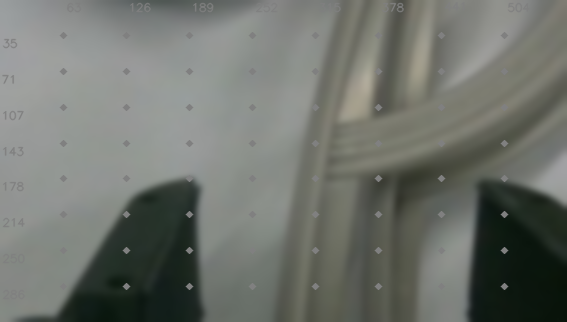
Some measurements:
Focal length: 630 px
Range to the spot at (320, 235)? About 9.1 cm.
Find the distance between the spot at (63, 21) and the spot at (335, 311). About 8.8 cm.
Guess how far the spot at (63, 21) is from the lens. About 13.5 cm.
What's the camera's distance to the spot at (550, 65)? About 11.6 cm.
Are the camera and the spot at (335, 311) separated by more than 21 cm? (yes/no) No.
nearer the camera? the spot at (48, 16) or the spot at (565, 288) The spot at (565, 288).
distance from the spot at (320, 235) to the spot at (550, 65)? About 5.7 cm.
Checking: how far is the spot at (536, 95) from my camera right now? About 11.5 cm.
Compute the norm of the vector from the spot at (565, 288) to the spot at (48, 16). About 11.3 cm.
